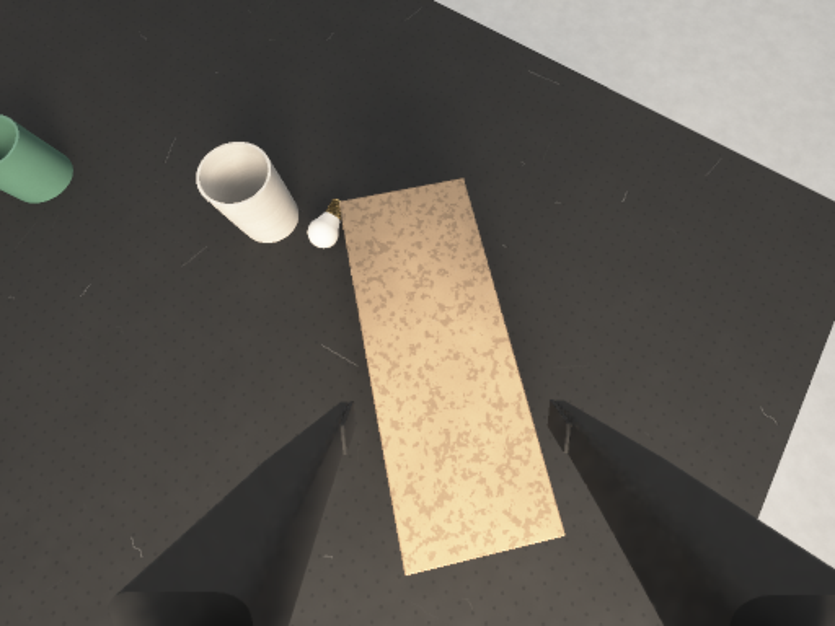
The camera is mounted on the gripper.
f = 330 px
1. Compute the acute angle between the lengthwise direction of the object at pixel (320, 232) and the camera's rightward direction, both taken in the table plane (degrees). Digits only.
66
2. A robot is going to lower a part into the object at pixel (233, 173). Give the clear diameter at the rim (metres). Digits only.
0.05
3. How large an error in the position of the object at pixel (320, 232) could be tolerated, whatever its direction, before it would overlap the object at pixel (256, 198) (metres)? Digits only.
0.02
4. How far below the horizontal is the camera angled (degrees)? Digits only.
76
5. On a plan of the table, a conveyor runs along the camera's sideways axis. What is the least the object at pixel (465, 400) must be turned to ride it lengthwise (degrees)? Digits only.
78
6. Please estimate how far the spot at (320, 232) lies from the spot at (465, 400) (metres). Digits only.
0.17
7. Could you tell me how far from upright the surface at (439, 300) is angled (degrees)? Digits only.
90
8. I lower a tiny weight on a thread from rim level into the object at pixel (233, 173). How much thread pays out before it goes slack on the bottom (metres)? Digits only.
0.05
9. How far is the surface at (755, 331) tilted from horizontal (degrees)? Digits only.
0
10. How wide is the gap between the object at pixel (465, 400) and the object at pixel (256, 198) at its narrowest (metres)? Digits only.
0.06
